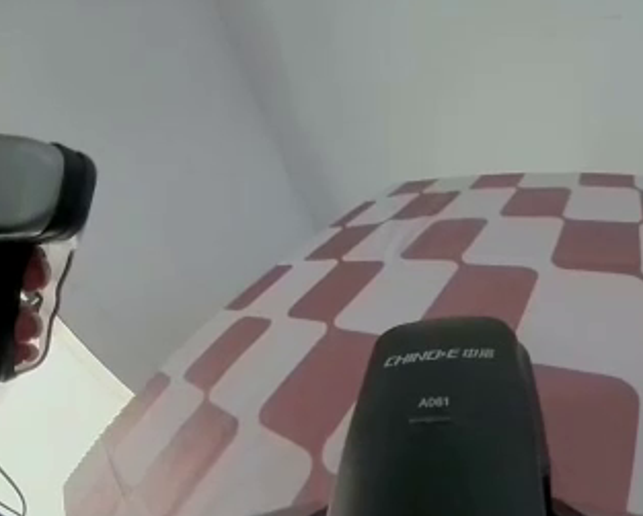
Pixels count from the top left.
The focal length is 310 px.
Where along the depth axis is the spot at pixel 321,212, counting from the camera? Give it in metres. ~1.517 metres
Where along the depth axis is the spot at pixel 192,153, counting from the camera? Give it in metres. ~1.251 metres
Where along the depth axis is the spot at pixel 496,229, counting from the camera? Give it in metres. ~0.257 metres
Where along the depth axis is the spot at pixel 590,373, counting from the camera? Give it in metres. ~0.098 metres
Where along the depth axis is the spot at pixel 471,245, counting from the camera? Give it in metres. ~0.249 metres
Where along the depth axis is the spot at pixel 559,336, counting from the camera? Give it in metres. ~0.126 metres
